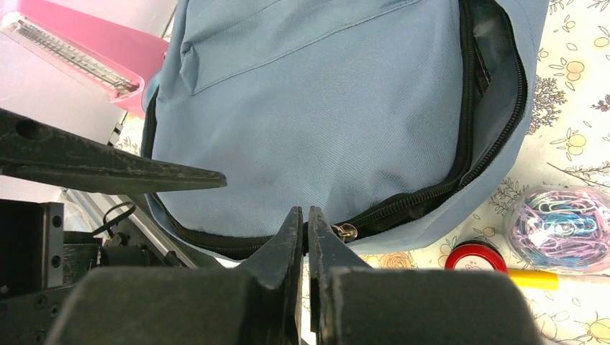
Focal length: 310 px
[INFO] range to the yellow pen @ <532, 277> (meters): 0.222
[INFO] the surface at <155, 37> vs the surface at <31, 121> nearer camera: surface at <31, 121>
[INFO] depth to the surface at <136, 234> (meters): 0.462
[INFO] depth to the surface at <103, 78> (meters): 0.411
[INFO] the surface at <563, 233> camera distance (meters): 0.200
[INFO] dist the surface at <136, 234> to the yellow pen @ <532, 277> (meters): 0.483
